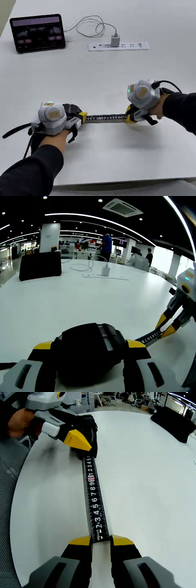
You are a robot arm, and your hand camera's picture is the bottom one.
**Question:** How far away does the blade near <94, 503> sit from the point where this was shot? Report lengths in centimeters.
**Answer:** Its depth is about 13.2 centimeters.

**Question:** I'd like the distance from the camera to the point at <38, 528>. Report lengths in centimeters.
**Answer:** I'd say 12.9 centimeters.

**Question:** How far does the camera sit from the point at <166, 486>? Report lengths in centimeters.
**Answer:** Somewhere near 15.4 centimeters.

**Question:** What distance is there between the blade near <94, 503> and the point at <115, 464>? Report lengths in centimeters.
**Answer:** It comes to 9.6 centimeters.

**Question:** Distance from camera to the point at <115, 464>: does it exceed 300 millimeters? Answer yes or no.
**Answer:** no

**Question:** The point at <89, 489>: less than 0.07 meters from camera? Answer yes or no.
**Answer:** no

